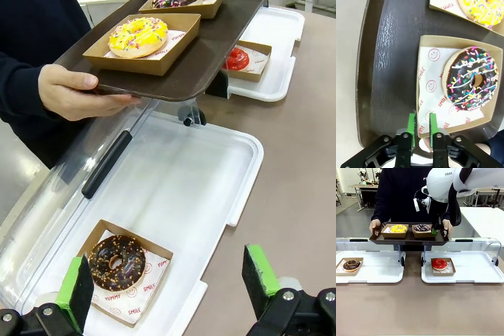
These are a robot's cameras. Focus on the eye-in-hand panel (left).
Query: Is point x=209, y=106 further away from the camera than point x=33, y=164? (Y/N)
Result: N
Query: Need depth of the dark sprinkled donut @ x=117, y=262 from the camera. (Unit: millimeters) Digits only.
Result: 415
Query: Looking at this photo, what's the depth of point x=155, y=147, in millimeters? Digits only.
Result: 562
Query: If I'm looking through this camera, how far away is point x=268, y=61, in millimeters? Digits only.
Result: 645
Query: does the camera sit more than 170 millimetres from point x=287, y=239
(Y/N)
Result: Y
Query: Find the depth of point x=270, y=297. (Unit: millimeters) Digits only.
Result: 95
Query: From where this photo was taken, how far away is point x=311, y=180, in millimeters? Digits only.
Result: 466
